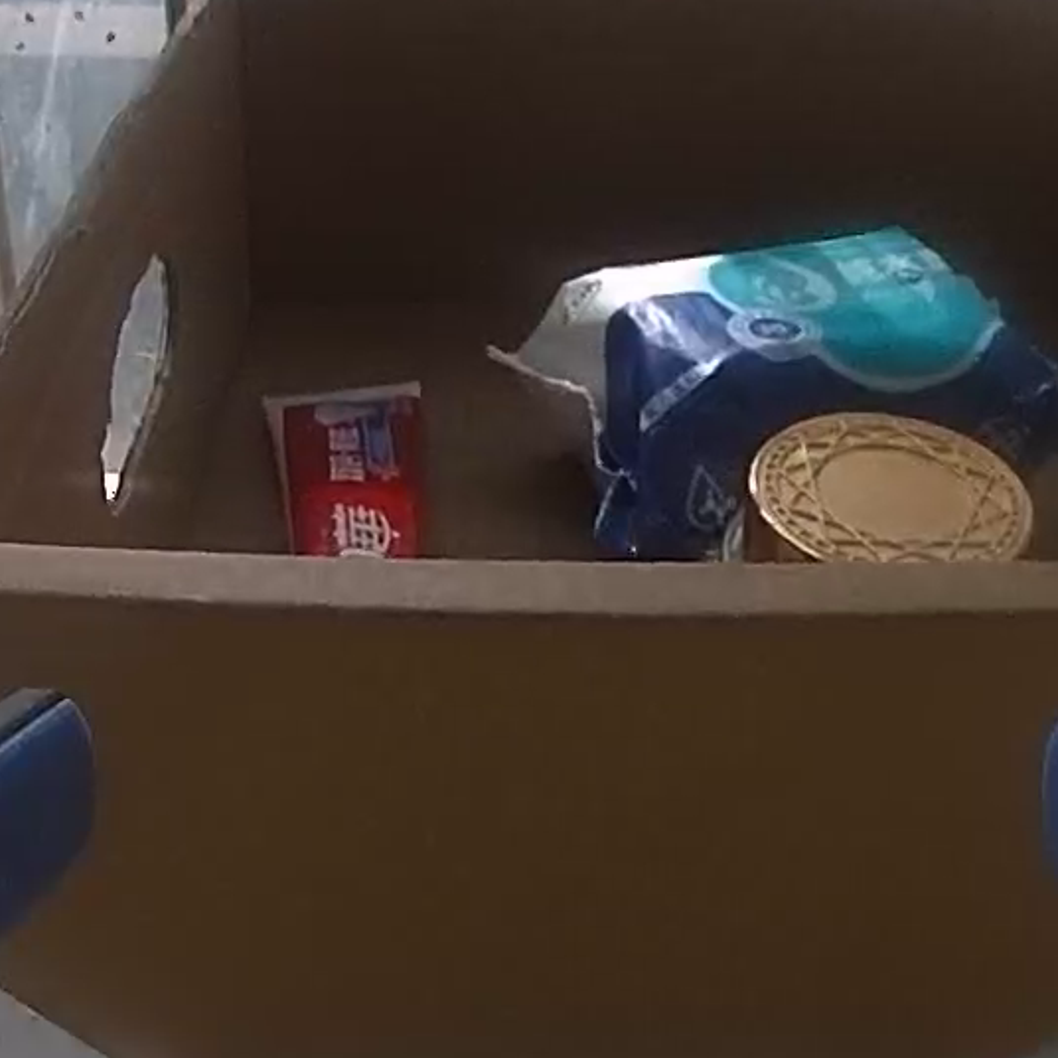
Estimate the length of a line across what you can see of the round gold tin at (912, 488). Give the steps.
Physical span ≈ 5.8 cm
Edges: (747, 488), (1027, 488)
Apparent span = 1027 - 747 = 280 px
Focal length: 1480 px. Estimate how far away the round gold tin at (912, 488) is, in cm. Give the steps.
Distance = focal length · physical span / apparent span = 1480 · 5.8 / 280 = 30.7 cm
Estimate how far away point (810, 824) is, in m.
0.191
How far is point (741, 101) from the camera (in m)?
0.438
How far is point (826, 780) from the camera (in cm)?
18.8
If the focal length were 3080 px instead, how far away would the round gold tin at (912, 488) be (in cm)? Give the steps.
Distance = focal length · physical span / apparent span = 3080 · 5.8 / 280 = 63.8 cm
